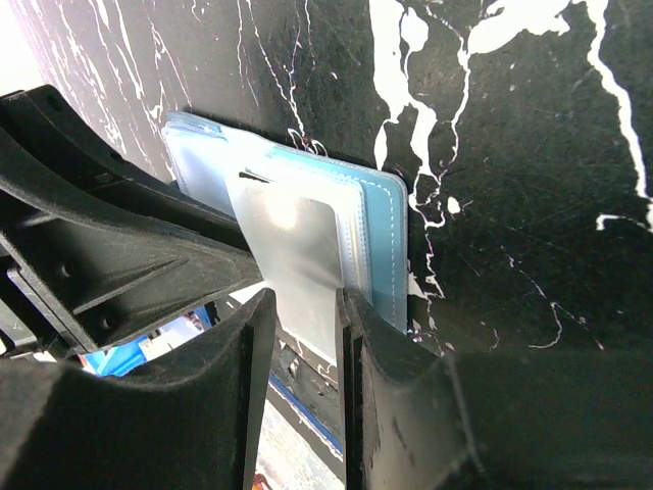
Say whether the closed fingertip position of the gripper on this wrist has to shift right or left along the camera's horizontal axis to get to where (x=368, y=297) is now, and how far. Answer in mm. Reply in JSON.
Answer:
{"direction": "right", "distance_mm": 23}

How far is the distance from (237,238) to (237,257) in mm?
19

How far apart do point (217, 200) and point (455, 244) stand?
0.13 m

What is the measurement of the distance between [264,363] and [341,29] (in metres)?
0.10

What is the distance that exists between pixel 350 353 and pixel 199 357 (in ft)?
0.12

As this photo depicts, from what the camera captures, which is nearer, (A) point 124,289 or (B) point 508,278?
(B) point 508,278

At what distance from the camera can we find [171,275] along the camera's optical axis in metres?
0.17

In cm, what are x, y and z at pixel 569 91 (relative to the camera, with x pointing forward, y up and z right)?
(7.3, 2.9, 4.5)

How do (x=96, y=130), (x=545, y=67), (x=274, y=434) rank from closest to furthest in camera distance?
(x=545, y=67) → (x=96, y=130) → (x=274, y=434)

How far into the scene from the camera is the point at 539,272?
95 mm

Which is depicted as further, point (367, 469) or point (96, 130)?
point (96, 130)

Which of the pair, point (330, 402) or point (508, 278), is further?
point (330, 402)

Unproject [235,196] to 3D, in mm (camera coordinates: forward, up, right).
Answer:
(169, 22, -39)

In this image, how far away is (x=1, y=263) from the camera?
15.1 cm

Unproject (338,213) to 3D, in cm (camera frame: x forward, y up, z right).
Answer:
(13.1, 1.1, 0.4)

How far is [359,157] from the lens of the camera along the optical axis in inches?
4.90

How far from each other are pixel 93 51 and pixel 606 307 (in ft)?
1.11

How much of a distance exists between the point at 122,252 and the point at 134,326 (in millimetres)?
36

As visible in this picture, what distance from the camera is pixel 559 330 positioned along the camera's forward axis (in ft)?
0.32

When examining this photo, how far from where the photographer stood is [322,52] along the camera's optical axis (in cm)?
11.6

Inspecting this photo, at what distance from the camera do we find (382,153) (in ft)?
0.38

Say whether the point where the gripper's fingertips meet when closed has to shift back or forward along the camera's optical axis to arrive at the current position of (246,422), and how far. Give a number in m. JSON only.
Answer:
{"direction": "back", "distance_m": 0.061}

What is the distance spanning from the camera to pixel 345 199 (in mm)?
126

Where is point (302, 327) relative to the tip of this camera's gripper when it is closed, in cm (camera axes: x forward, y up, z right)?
(3.9, -2.0, -0.4)

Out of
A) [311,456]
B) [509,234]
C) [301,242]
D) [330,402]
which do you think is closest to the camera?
[509,234]

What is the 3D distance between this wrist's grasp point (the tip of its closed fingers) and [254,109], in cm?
7.5

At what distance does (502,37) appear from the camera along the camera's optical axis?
3.05 inches
